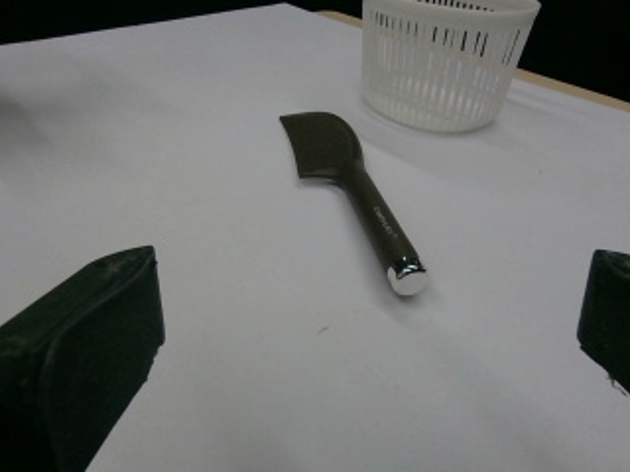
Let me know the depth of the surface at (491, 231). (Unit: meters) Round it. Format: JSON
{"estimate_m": 0.25}
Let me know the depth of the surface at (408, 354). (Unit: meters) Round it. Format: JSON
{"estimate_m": 0.19}
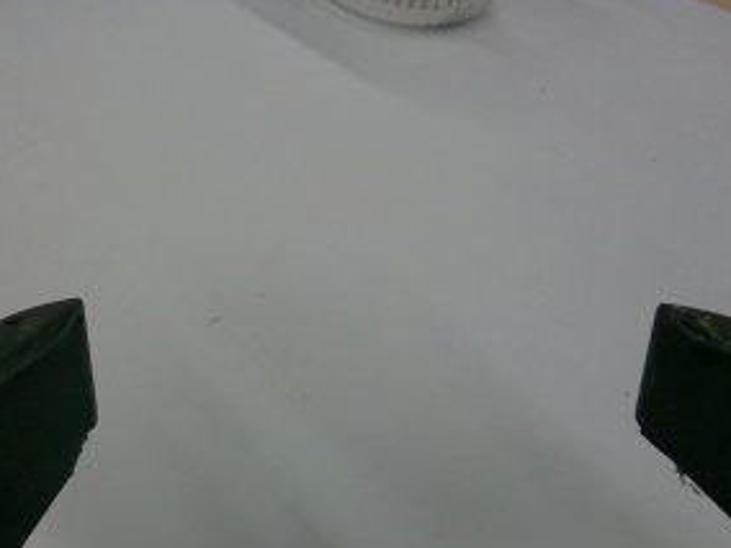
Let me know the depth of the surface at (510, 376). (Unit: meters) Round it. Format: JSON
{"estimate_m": 0.19}
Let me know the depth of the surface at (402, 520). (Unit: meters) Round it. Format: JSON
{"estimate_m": 0.16}
